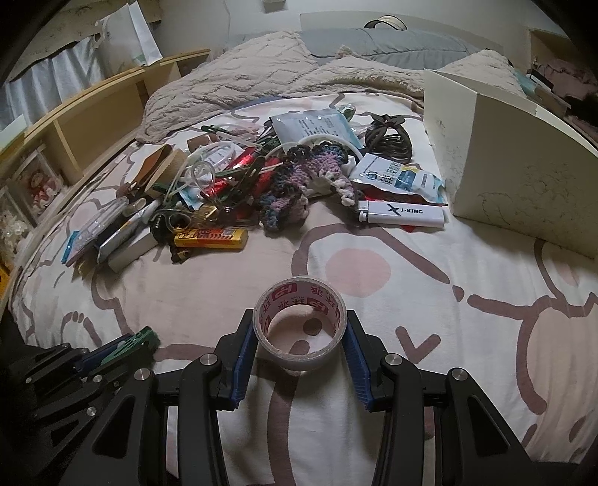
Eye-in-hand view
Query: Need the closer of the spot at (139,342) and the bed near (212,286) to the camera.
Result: spot at (139,342)
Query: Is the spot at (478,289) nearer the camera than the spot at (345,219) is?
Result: Yes
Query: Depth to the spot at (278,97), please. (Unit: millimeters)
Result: 516
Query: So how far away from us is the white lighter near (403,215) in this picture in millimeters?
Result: 169
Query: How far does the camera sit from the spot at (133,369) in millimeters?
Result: 110
